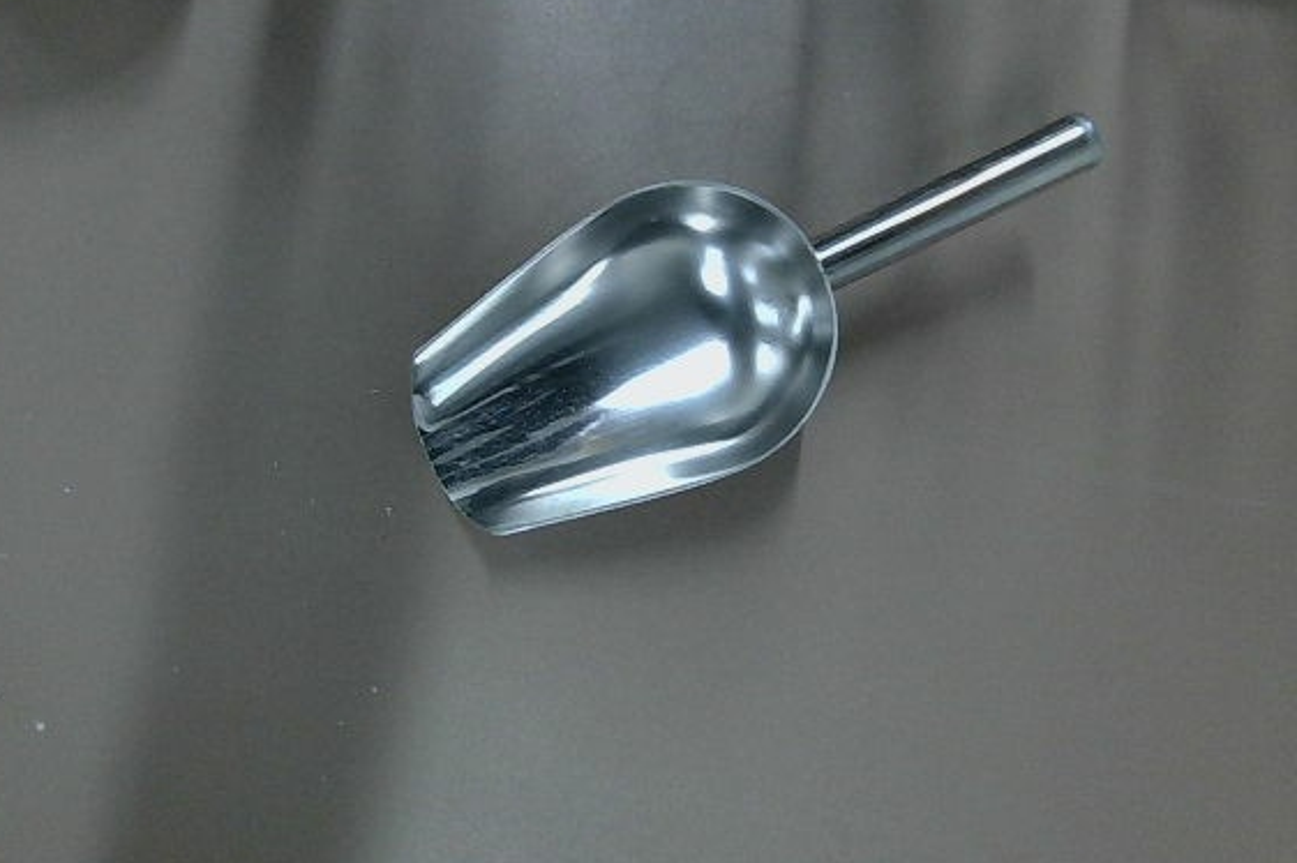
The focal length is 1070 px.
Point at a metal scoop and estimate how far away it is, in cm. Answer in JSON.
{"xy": [628, 363], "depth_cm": 35.9}
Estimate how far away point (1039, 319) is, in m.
0.385
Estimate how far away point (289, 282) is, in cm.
38.6
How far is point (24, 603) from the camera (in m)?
0.378
